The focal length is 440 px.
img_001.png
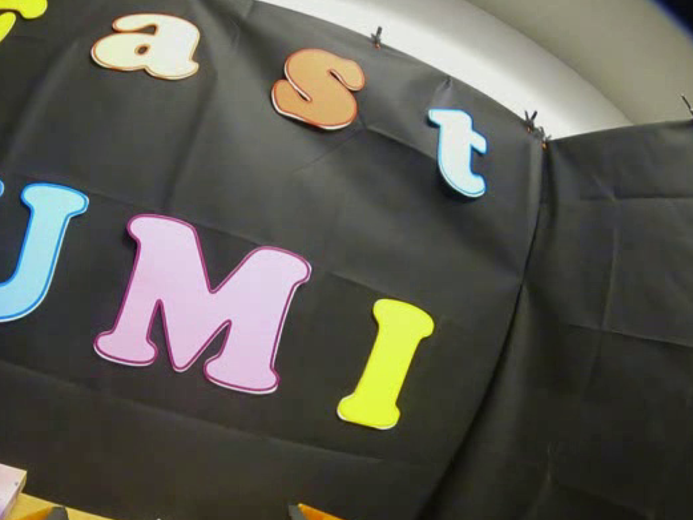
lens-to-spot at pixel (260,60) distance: 96.0 centimeters
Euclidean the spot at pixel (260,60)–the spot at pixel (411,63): 46.0 centimeters
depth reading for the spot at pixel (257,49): 96.3 centimeters
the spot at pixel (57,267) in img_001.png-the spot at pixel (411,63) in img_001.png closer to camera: the spot at pixel (57,267) in img_001.png
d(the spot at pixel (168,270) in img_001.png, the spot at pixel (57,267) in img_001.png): 21.8 centimeters
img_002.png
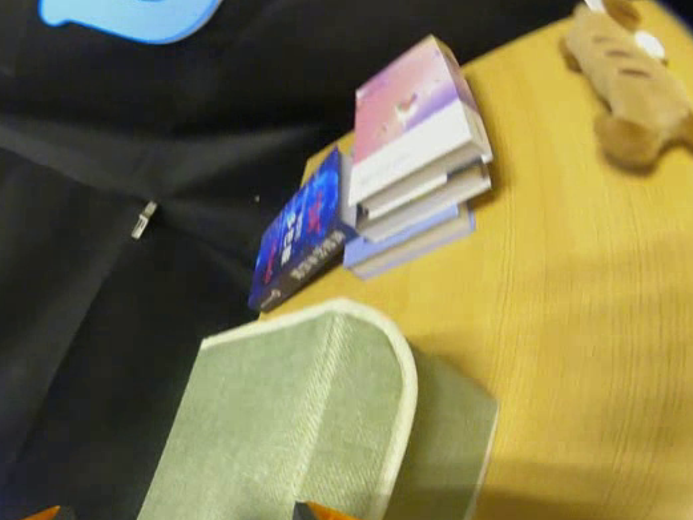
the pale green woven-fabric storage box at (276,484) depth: 18.8 centimeters
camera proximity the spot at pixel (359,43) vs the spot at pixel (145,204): the spot at pixel (359,43)
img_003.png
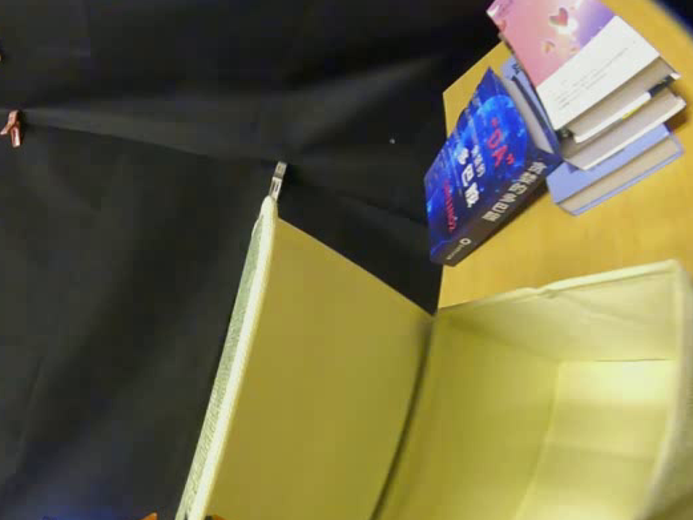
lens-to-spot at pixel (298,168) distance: 103.9 centimeters
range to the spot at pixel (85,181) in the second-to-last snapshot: 100.7 centimeters
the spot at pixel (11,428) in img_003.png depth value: 75.3 centimeters
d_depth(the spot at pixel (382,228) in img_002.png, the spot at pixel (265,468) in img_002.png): 28.1 centimeters
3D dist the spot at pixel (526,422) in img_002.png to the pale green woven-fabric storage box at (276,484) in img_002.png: 20.2 centimeters
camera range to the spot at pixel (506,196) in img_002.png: 43.2 centimeters
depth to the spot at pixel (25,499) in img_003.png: 70.1 centimeters
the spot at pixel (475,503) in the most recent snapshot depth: 28.4 centimeters
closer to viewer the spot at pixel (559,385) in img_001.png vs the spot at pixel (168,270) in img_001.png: the spot at pixel (168,270) in img_001.png
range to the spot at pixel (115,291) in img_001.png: 72.9 centimeters
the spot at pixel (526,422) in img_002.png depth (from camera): 29.2 centimeters
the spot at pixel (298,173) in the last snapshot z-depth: 104.7 centimeters
